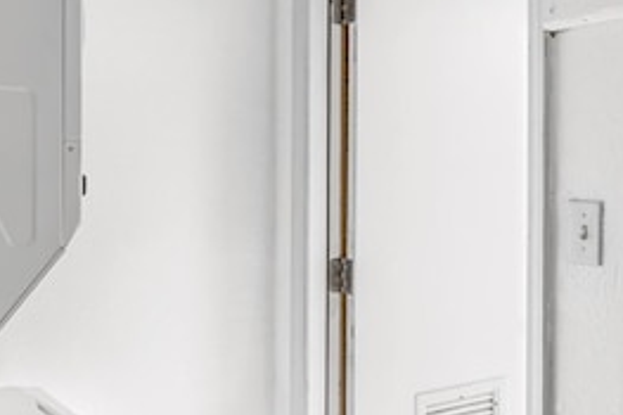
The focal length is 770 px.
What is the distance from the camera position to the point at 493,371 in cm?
230

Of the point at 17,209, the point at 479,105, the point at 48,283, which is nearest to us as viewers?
the point at 17,209

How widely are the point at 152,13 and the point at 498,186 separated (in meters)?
1.10

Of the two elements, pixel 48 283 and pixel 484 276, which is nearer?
pixel 48 283

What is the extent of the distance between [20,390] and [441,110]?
129 cm

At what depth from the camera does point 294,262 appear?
2.15 m

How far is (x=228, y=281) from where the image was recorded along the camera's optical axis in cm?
218

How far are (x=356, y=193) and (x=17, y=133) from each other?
1.10m

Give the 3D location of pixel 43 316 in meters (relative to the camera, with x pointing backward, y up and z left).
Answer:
(-1.90, -0.26, 0.63)

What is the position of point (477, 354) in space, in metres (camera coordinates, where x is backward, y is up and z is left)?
(-2.27, -0.44, -0.50)

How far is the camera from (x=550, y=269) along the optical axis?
1.41 m

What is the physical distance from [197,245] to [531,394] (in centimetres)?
102

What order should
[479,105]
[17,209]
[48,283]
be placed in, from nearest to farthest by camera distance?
1. [17,209]
2. [48,283]
3. [479,105]

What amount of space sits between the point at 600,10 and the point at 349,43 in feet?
3.10

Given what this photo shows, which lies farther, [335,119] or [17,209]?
[335,119]

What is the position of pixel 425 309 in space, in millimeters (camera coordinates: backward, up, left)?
(-2187, -289, -330)

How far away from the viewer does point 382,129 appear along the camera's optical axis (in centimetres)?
212

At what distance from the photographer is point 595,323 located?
1.34 meters

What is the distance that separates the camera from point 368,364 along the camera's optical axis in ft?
6.96

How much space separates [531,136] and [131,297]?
1.12 meters

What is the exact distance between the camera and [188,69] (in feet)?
6.84

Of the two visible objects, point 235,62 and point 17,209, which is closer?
point 17,209

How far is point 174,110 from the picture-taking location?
2.07m
